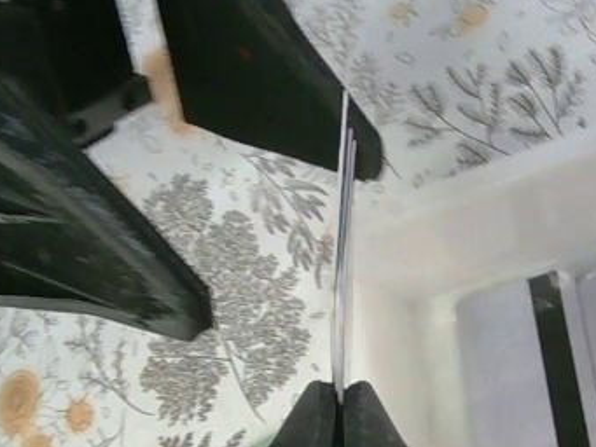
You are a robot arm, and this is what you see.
What is the true 3D distance from point (334, 131) to point (72, 364)?
A: 30.0cm
B: 56.4cm
A
For this photo, is point (521, 386) or point (72, 364) closer to the camera?
A: point (72, 364)
B: point (521, 386)
B
Estimate the real-world distance between point (131, 428) and point (76, 199).
A: 27.8cm
B: 55.0cm
C: 39.1cm
D: 19.7cm
A
Say the depth of point (270, 343).
A: 107.5cm
B: 182.6cm
C: 37.2cm
D: 63.3cm
C
What's the spatial distance between point (521, 386) and point (270, 343)?
A: 12.9cm
B: 24.2cm
A
Estimate the camera's range to point (277, 320).
A: 16.4cm
B: 24.8cm
C: 37.5cm
C
